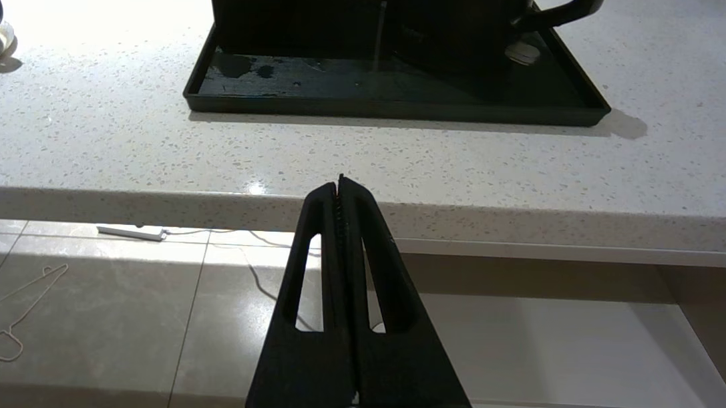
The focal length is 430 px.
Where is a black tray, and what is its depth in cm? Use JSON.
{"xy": [395, 101], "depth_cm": 34.5}
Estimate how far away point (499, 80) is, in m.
0.394
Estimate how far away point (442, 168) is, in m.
0.316
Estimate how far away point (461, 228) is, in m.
0.308
